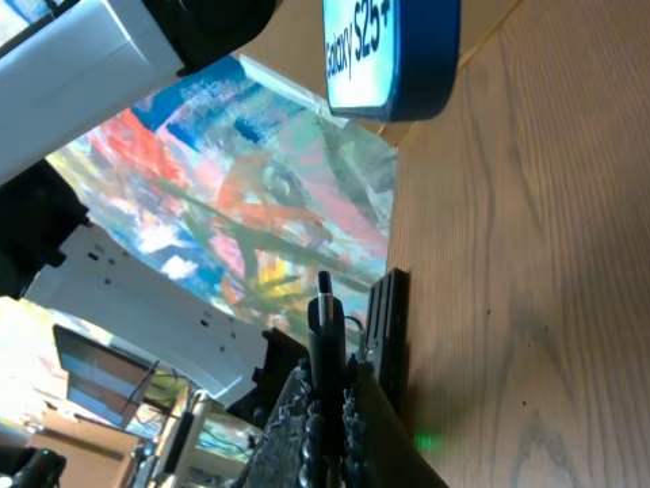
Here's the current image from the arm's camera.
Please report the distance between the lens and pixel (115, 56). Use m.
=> 0.211 meters
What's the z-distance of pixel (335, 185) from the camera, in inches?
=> 39.4 inches
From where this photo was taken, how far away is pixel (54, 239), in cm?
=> 32.9 centimeters
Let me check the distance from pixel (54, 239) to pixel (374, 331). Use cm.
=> 36.1 centimeters
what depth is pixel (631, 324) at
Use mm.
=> 277 millimeters
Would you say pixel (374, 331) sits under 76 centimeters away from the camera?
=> Yes
